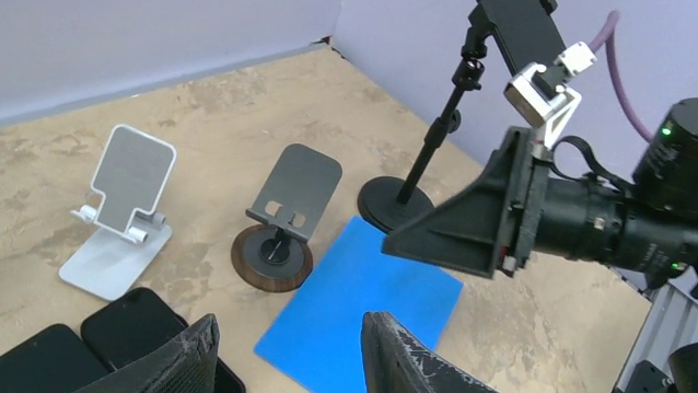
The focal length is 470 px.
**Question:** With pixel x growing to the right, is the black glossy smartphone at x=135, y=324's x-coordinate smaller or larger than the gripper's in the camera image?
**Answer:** Smaller

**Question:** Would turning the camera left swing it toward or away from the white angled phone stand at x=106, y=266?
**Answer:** Toward

